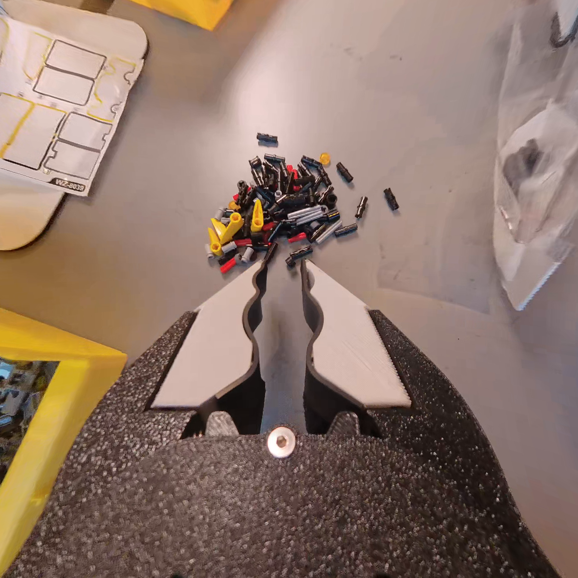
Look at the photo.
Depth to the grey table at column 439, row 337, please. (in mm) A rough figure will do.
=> Estimated at 157 millimeters.
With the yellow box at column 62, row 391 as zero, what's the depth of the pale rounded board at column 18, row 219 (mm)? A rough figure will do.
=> 73 millimeters farther.
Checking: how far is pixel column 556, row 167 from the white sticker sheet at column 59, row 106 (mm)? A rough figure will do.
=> The distance is about 330 millimeters.
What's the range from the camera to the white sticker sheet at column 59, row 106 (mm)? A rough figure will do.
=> It's 195 millimeters away.
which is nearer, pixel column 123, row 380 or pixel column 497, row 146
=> Pixel column 123, row 380 is the nearer one.
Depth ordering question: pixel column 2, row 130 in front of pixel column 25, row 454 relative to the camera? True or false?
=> False
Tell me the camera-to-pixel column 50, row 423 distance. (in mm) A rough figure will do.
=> The camera is 108 millimeters from pixel column 50, row 423.
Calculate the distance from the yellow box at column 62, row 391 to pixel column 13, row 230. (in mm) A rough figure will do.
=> It comes to 155 millimeters.
